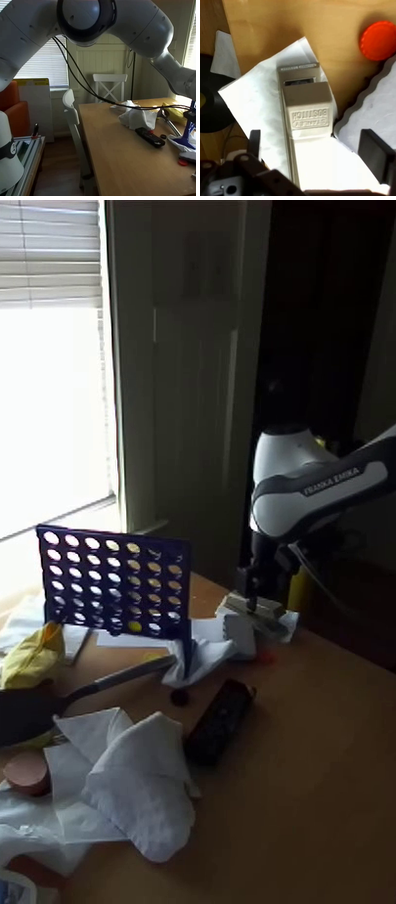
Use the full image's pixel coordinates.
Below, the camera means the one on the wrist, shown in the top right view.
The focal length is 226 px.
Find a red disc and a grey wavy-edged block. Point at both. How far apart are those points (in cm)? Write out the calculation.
Red disc: pixel (380, 40), depth ≈ 18.5 cm
Grey wavy-edged block: pixel (392, 92), depth ≈ 18.3 cm
Gap across the image ≈ 4.3 cm
Depth gap = 18.5 - 18.3 = 0.2 cm
Distance = √(gap across the image² + depth gap²) = √(4.3² + 0.2²) = 4.3 cm
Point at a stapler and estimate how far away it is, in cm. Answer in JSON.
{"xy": [308, 114], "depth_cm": 15.4}
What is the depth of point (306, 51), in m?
0.192
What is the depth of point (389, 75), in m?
0.179
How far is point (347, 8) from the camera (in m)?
0.183
